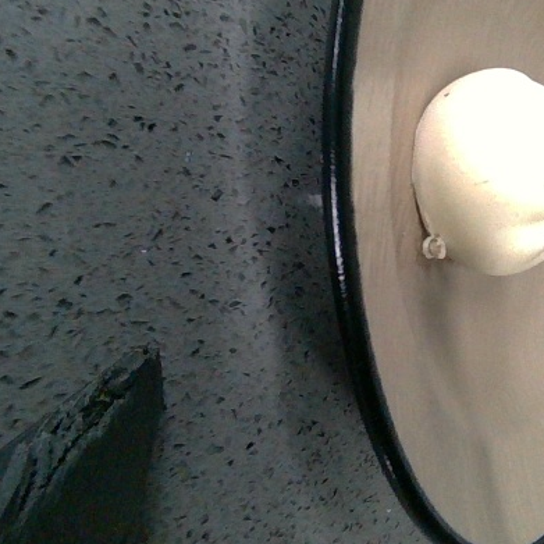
Would a gripper starting at the left edge of the image have more or less risk of hitting the beige plate located at x=490, y=383 than one at the right edge?
(A) less
(B) more

A

If the off-white bun were nudged toward the picture's centre line, which way would it travel, right or left?
(A) left
(B) right

A

If this photo were rotated 90 degrees clockwise, would the off-white bun end up nearer the bottom or top?
(A) bottom
(B) top

A

